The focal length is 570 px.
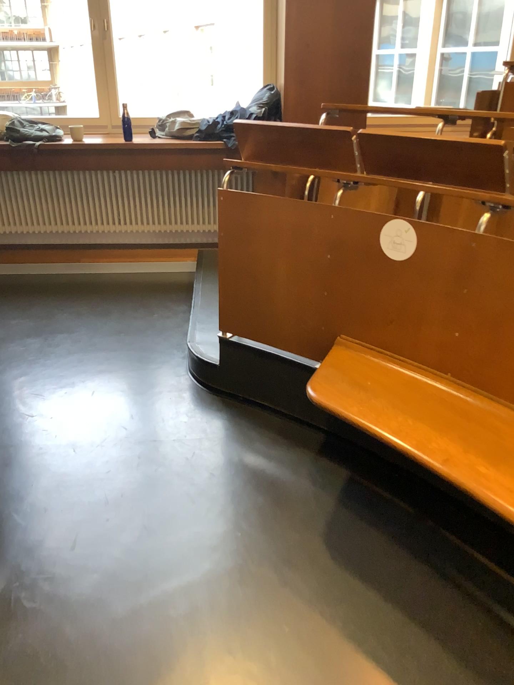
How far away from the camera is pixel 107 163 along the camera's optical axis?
13.6ft

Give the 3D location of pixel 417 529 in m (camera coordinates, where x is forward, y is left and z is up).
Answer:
(1.98, -0.56, -0.68)

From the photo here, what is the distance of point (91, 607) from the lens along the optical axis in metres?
1.69

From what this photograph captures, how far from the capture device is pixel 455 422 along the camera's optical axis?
1729 millimetres

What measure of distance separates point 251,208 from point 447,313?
0.89m

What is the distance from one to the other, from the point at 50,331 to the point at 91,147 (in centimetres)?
148

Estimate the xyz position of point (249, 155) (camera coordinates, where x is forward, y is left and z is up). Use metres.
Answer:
(2.33, 0.03, 0.74)

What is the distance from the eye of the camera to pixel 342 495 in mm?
2139

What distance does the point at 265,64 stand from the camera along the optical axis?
14.8ft

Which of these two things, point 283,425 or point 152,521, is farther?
point 283,425

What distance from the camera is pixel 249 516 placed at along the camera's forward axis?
80.3 inches

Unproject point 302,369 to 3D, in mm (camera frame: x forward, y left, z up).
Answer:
(2424, -199, -146)

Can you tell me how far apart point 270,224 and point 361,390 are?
0.78 metres

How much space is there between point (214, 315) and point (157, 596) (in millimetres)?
1722

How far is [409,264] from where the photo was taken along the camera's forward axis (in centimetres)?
193

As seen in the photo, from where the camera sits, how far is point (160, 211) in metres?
4.60

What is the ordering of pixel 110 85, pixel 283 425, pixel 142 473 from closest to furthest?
1. pixel 142 473
2. pixel 283 425
3. pixel 110 85

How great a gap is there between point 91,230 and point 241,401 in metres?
2.55

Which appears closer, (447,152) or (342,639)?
(342,639)

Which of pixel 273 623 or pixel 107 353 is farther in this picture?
pixel 107 353

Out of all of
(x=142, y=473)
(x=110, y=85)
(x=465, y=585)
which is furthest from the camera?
(x=110, y=85)

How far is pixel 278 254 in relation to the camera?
2291mm

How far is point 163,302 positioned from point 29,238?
4.77 feet
